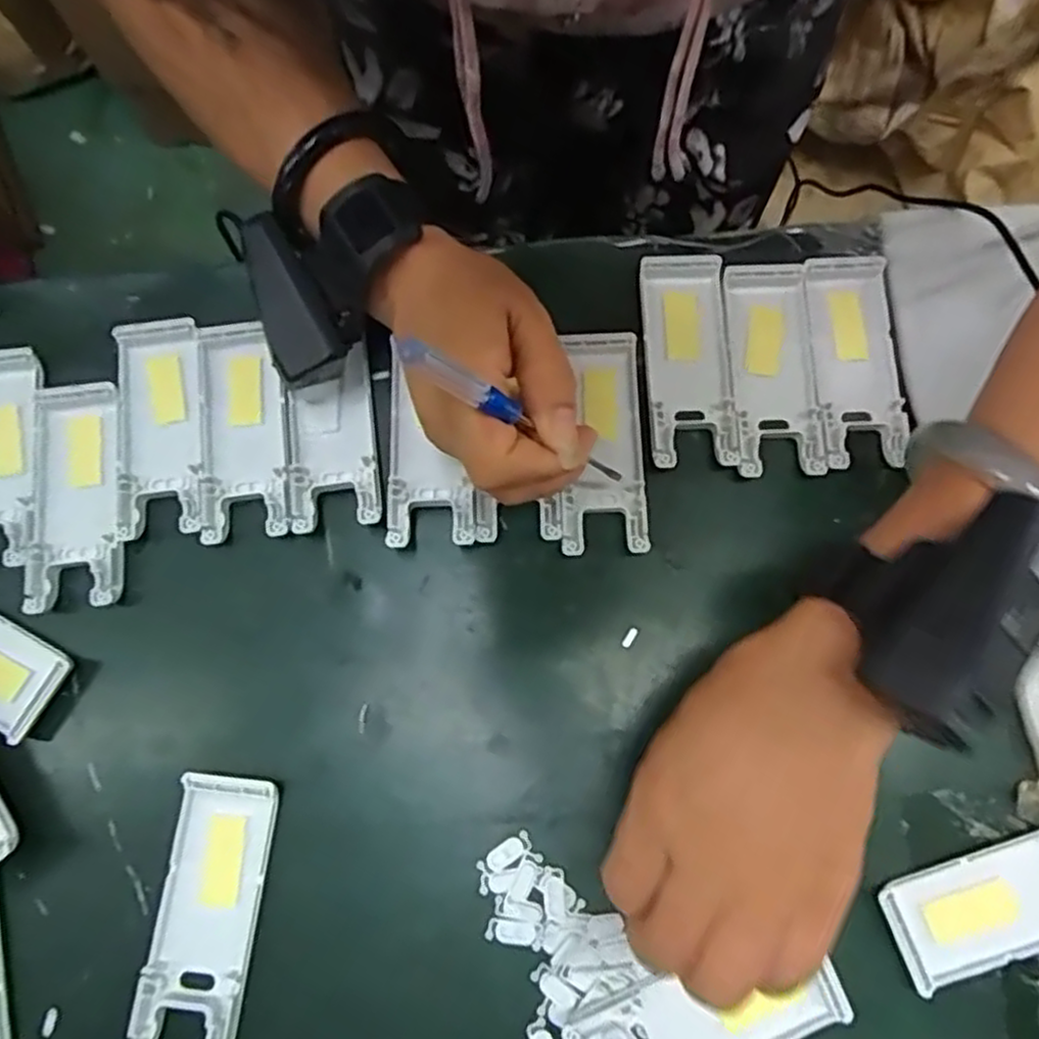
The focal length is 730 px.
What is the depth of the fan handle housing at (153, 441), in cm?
34.5
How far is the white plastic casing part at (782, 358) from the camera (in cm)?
35.1
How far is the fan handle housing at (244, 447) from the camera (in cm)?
34.5
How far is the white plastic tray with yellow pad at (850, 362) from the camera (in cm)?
34.9
